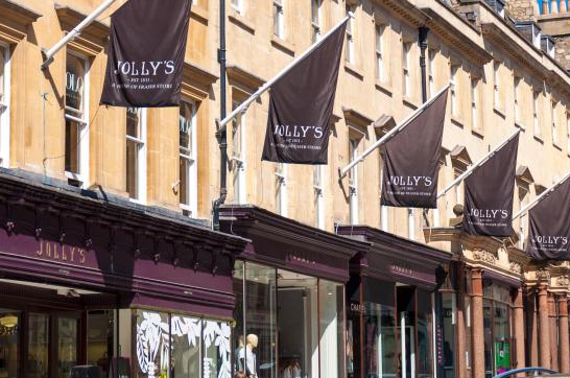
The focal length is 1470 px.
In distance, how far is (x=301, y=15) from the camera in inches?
1325

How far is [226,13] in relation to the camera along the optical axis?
96.6 feet

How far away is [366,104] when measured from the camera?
121 feet

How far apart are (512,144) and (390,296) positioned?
4.96 m

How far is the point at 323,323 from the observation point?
33605mm

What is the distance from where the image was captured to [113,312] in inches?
994

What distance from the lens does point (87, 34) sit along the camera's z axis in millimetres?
24267

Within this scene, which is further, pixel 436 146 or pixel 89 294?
pixel 436 146

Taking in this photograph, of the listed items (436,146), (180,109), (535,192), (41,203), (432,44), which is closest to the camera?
(41,203)

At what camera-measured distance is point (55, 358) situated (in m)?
24.9

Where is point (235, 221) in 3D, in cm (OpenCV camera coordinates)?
(-97, 64, 2879)

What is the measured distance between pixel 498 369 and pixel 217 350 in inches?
756

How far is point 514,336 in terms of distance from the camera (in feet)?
156

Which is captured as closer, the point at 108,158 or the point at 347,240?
the point at 108,158

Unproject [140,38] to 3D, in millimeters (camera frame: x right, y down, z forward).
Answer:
(-2195, -2290, 22277)

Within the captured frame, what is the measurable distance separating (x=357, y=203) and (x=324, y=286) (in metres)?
3.19

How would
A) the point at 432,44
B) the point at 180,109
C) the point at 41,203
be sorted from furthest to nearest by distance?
the point at 432,44
the point at 180,109
the point at 41,203

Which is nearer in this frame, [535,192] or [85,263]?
[85,263]

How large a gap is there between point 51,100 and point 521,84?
30800 mm

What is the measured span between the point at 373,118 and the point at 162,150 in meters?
11.3

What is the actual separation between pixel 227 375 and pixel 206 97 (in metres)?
5.38

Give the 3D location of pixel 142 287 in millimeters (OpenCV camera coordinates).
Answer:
(-2458, 1701, 25435)

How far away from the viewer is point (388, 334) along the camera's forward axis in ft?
123
